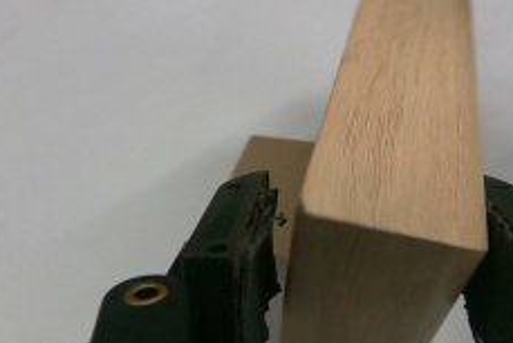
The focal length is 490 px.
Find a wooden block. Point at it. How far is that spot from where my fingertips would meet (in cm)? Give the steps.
Where the fingertips would meet: at (361, 206), depth ≈ 11.2 cm
Wooden block: at (388, 240), depth ≈ 7.3 cm
Ahead = object depth − fingertip depth = 7.3 − 11.2 = -3.9 cm
Right of the fingertips ≈ 0.1 cm
Down from the fingertips ≈ 0.5 cm
Distance = √(ahead² + right² + down²) = √((-3.9)² + 0.1² + 0.5²) = 3.9 cm
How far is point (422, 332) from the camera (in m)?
0.085
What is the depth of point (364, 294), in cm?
8.1
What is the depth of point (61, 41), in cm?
30.5
